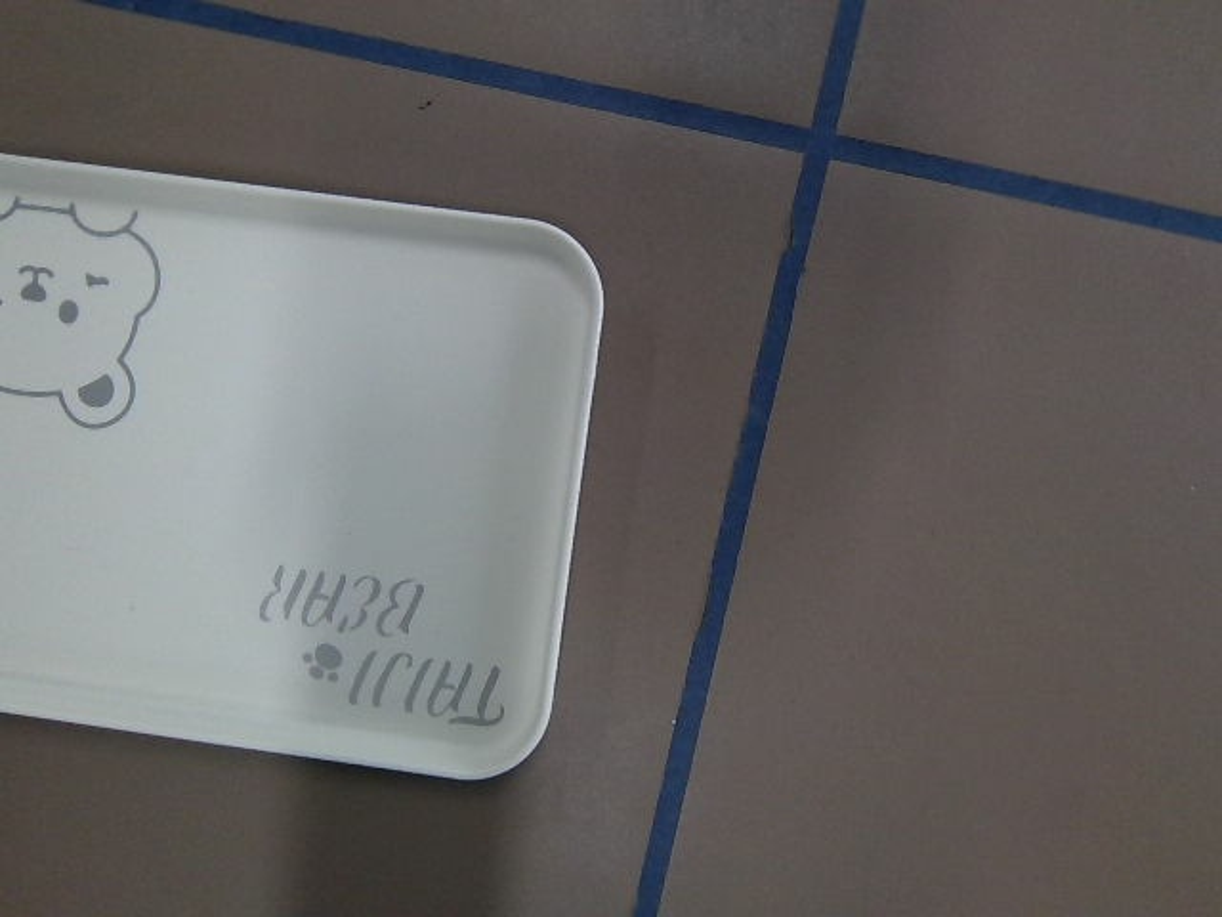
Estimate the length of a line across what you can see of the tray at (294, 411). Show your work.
Physical size ≈ 22.7 cm
Edges: (238, 746), (306, 193)
Size in the image = √((306 − 238)² + (746 − 193)²) = 557 px
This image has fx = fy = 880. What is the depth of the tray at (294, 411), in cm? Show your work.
Distance from the camera = focal length × physical size / size in the image = 880 × 22.7 / 557 = 35.9 cm
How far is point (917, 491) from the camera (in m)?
0.357
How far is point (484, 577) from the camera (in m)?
0.361
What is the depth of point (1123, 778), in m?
0.357
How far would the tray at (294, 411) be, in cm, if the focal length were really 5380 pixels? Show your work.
Distance from the camera = focal length × physical size / size in the image = 5380 × 22.7 / 557 = 219.3 cm
